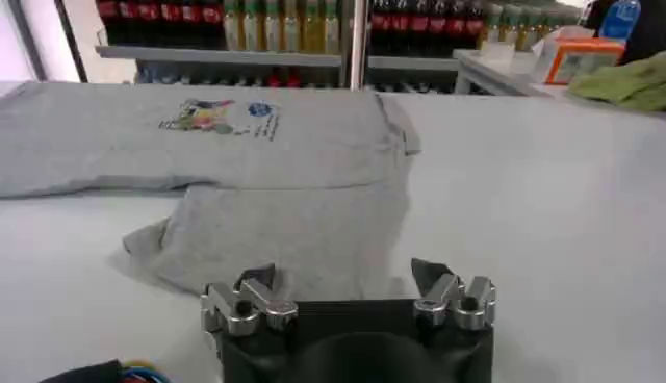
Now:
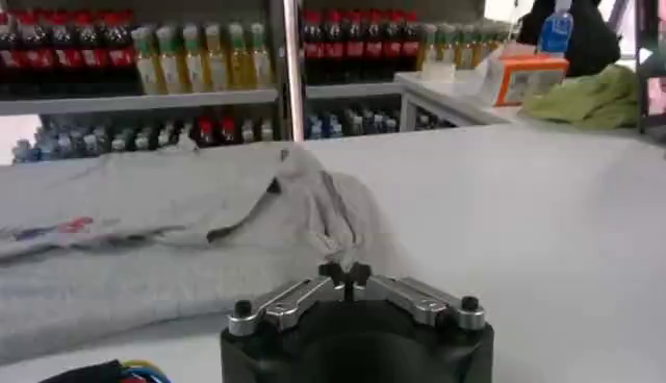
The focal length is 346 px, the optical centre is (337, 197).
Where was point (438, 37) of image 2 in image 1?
[503, 18]
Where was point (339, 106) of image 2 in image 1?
[397, 79]
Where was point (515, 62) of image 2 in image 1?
[570, 44]
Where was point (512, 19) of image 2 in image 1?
[584, 4]
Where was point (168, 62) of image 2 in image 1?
[249, 23]
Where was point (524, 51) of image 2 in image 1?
[583, 34]
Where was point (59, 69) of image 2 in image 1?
[162, 22]
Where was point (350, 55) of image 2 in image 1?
[414, 29]
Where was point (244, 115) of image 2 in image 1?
[308, 76]
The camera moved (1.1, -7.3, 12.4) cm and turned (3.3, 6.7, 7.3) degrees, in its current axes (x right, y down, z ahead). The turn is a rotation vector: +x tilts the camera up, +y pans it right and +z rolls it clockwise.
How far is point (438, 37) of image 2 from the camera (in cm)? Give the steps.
In image 1: (503, 18)
Lens distortion: small
Without the rotation = (503, 18) rotated by (-3.3, -6.7, -7.3) degrees = (431, 34)
Disparity in x = 431 − 438 = -7 px, too small to triangulate
Depth ≈ 125.8 cm
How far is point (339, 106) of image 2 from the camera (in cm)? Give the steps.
In image 1: (397, 79)
Lens distortion: small
Without the rotation = (397, 79) rotated by (-3.3, -6.7, -7.3) degrees = (342, 98)
Disparity in y = 98 − 106 = -8 px, too small to triangulate
Depth ≈ 145.4 cm
